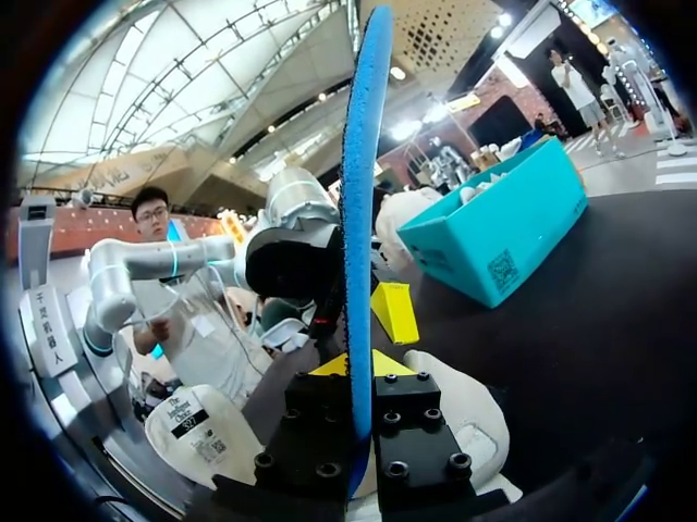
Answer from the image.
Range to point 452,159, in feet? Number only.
12.2
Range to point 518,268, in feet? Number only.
0.9
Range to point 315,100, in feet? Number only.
16.1
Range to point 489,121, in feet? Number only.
14.3
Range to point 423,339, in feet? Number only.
1.1
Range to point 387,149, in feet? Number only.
19.8
